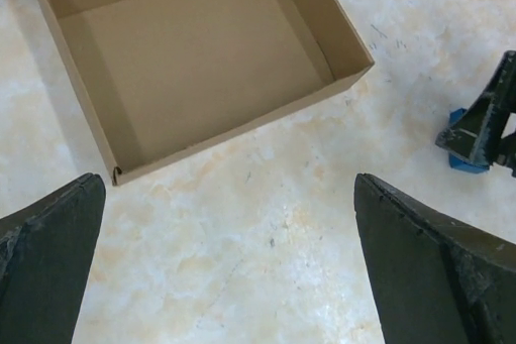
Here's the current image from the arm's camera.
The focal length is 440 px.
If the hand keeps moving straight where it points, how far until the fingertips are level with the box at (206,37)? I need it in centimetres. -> Along the gripper's pointing direction, the box at (206,37) lies ahead of the fingertips by 28.2 centimetres.
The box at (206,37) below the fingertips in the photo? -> No.
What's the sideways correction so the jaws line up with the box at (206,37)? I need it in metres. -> The left/right displacement of the box at (206,37) relative to the tool tip is 0.022 metres to the left.
